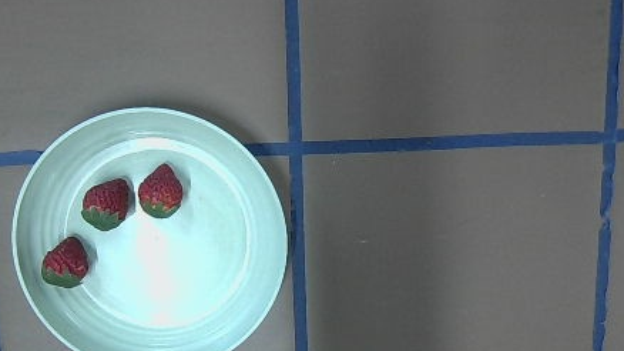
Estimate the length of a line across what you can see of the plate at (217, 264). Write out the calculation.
Physical span ≈ 19.8 cm
Edge pixels: (13, 223), (286, 258)
Span in pixels = sqrt((286 - 13)^2 + (258 - 223)^2) = 275 px
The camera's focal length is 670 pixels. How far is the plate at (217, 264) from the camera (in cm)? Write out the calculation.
Distance from the camera = focal length * physical span / span in pixels = 670 * 19.8 / 275 = 48.2 cm
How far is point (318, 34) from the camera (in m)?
0.49
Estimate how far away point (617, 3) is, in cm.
48.9
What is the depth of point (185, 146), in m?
0.49
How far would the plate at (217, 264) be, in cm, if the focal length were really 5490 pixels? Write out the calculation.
Distance from the camera = focal length * physical span / span in pixels = 5490 * 19.8 / 275 = 395.3 cm
